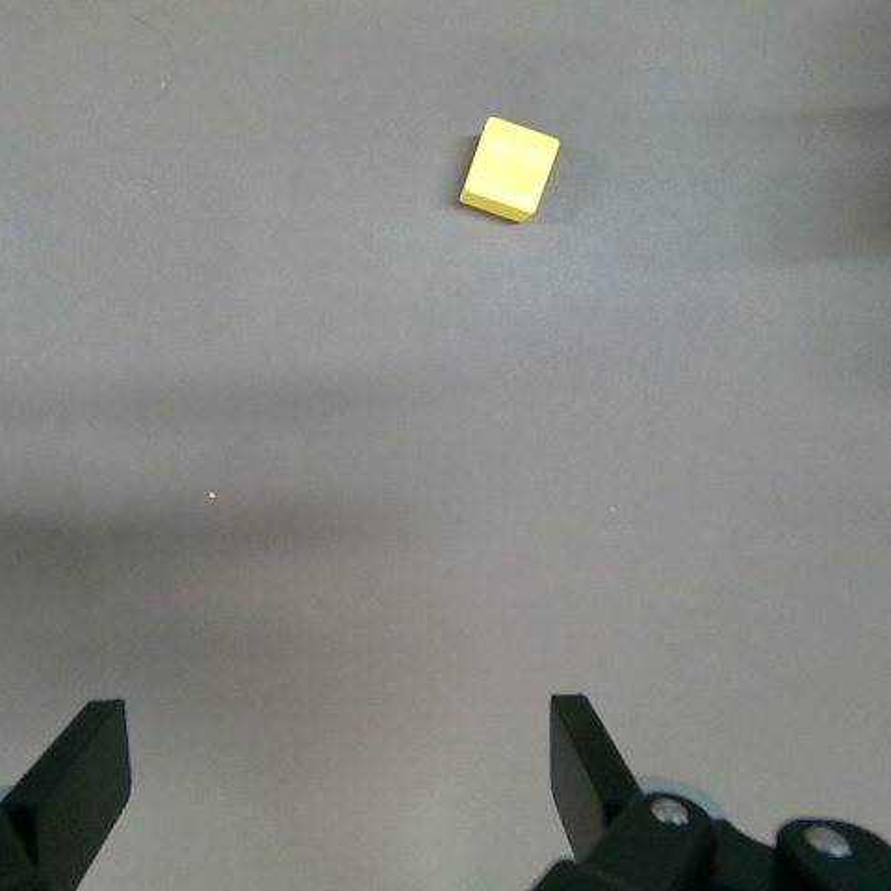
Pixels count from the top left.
Query: What two moves in the plane normal to the approach direction would put the TCP in line with the yellow block seen at (516, 156)?
a) 9.6 cm to the right; 21.0 cm up b) 9.6 cm to the left; 21.0 cm up c) 9.6 cm to the left; 21.0 cm down d) 9.6 cm to the right; 21.0 cm down
Result: a)
Query: What's the along-axis gap between the gripper tips and the yellow block seen at (516, 156)?
a) 31.7 cm b) 19.2 cm
Result: a)
